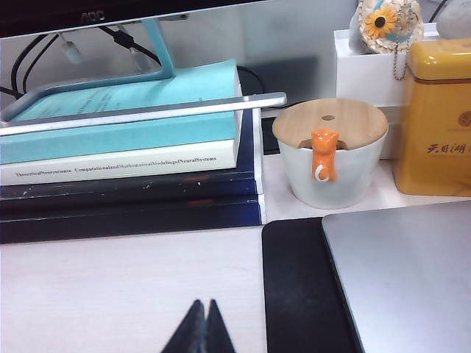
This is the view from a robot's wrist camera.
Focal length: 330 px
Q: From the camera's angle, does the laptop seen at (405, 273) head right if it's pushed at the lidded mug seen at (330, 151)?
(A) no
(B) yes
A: (A) no
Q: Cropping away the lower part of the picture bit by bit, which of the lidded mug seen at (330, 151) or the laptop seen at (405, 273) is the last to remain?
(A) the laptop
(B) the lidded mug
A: (B) the lidded mug
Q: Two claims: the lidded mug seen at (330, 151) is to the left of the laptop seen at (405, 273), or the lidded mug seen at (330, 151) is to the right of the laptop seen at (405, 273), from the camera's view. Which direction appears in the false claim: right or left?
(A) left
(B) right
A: (B) right
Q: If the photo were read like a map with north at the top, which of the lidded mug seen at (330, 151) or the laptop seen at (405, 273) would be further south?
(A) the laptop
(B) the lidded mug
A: (A) the laptop
